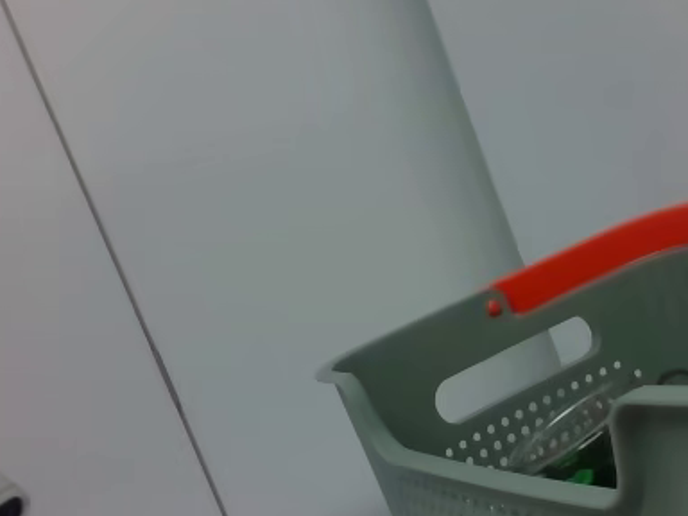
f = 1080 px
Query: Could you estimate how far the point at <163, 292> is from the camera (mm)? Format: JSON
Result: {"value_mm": 872}
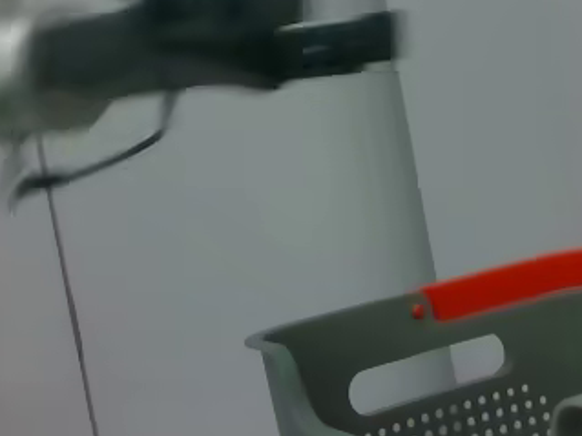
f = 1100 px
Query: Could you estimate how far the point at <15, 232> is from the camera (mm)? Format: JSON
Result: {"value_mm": 877}
